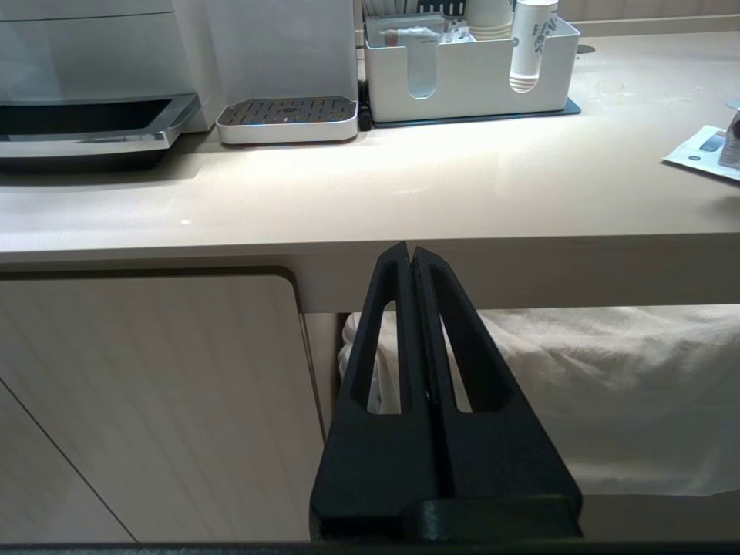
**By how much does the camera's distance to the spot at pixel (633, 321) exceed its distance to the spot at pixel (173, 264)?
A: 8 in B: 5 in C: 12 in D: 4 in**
C

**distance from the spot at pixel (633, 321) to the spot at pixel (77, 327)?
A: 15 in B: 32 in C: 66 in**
B

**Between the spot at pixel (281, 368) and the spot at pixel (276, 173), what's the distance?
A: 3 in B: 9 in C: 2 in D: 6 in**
B

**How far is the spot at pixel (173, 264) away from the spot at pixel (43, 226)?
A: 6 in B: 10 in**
A

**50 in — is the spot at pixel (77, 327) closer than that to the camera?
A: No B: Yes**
B

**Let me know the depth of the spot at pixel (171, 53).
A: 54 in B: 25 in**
B

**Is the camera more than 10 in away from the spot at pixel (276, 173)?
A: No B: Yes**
B

